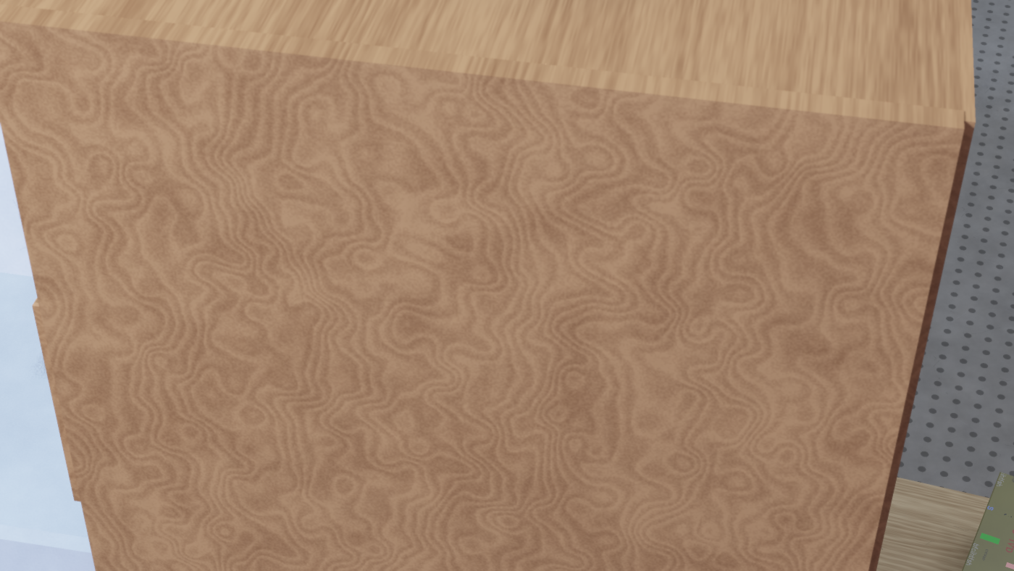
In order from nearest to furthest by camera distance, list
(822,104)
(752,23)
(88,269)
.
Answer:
(822,104) < (752,23) < (88,269)

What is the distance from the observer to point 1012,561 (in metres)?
1.14

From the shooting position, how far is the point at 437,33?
0.56m

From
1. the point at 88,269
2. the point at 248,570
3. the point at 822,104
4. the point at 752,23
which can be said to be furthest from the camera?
the point at 248,570

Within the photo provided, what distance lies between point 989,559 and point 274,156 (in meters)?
0.72

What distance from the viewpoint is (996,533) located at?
1.16 metres

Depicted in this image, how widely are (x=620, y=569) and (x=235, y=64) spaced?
252 millimetres

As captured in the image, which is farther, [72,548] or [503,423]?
[72,548]

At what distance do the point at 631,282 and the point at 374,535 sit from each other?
0.17 m

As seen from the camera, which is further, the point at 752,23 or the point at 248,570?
the point at 248,570

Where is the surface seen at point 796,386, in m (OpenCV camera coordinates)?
(0.099, 0.035, 0.597)

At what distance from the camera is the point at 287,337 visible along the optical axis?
0.63m

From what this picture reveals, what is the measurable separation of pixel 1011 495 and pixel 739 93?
0.73 meters

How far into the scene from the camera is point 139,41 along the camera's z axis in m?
0.56

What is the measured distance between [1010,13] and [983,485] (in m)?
1.29

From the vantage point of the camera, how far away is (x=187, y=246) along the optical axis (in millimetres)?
608

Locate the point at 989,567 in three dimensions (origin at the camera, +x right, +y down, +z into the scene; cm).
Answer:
(31.5, 18.4, 113.4)

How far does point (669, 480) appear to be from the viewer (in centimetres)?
63.7

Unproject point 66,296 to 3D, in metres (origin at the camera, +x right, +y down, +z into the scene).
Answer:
(-0.161, 0.004, 0.635)

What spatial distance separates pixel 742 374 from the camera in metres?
0.60

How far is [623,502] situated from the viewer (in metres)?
0.65

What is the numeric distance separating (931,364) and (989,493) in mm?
263
